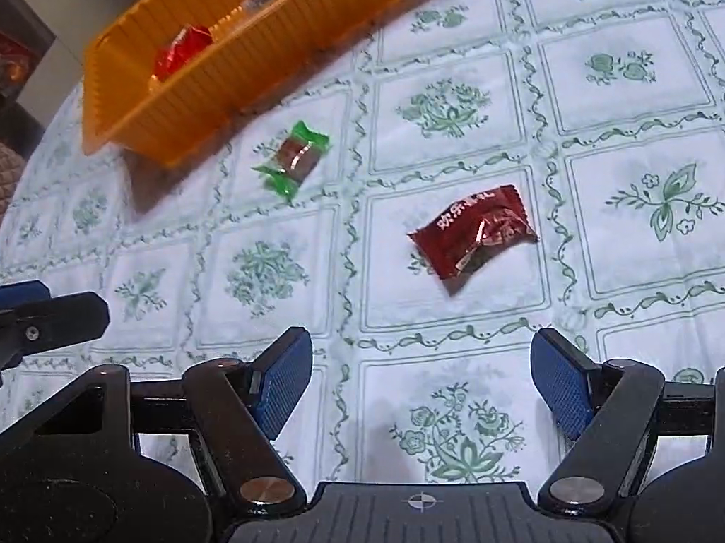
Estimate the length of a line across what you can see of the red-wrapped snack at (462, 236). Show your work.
Actual size: about 5.1 cm
Endpoints: (424, 257), (523, 204)
Apparent size = sqrt((523 - 424)^2 + (257 - 204)^2) = 112 px
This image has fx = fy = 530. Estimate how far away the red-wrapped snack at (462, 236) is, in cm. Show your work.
Depth = focal length * actual size / apparent size = 530 * 5.1 / 112 = 24.1 cm
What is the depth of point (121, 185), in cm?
37.4
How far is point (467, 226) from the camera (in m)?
0.230
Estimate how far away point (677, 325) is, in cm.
18.8
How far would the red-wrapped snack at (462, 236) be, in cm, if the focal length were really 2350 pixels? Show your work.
Depth = focal length * actual size / apparent size = 2350 * 5.1 / 112 = 107.0 cm
